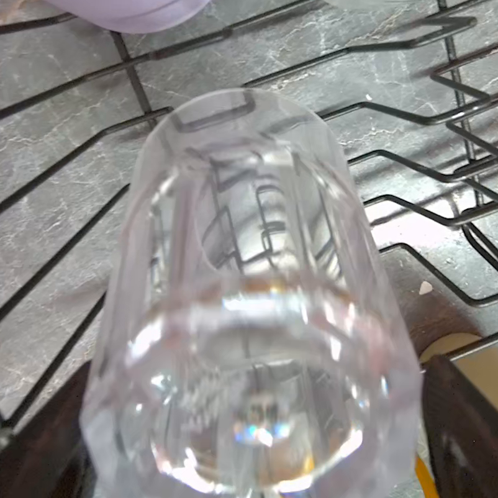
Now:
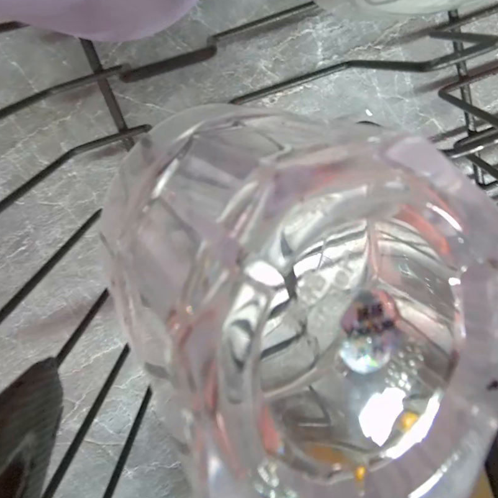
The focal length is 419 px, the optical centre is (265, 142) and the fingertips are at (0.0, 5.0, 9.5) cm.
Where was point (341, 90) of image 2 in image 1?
[343, 77]
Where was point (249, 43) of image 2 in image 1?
[259, 35]
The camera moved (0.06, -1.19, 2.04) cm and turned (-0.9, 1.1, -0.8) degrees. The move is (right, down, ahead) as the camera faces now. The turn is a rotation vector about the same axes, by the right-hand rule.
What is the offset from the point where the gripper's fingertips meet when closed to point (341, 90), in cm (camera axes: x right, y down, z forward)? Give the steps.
Same point in image 1: (343, 77)
Lens distortion: small
Without the rotation = (343, 77) rotated by (0.9, -1.1, 0.8) degrees = (336, 72)
Shift in y = 72 − 90 = -18 px
Pixels from centre = 72 − 142 = -70 px
Depth = (focal length × move down − pixels from centre × move ahead) ÷ shift = (419 × (-1.19) − (-70) × 2.04) ÷ (-18) = (-498.61 − (-142.8)) ÷ (-18) = -355.81 ÷ (-18) = 19.8 cm
Right of the camera ≈ 3.6 cm
Down from the camera ≈ -2.3 cm
From the fingertips = (right, down, depth) − fingertips = (3.6, -2.3, 19.8) − (0.0, 5.0, 9.5) = (3.6, -7.3, 10.3) cm
Would the fingertips close on that exact spot? no
